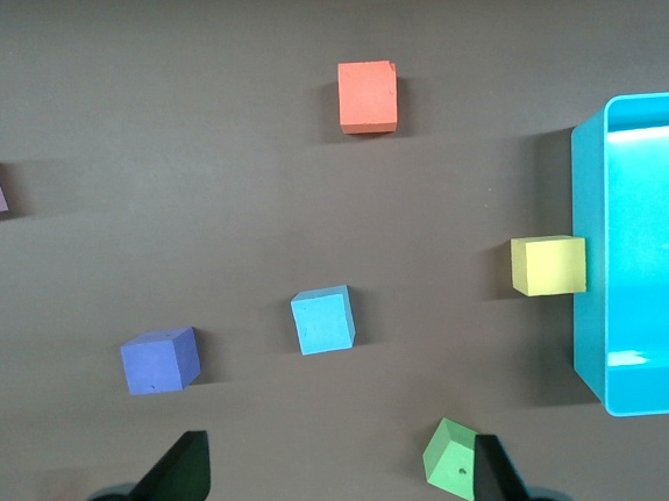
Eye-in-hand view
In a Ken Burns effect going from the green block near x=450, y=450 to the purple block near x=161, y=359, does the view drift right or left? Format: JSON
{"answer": "left"}
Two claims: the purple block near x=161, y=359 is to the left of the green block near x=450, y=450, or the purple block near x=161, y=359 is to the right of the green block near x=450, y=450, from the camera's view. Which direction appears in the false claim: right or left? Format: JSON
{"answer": "right"}
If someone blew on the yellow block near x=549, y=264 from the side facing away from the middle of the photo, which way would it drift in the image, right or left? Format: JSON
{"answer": "left"}
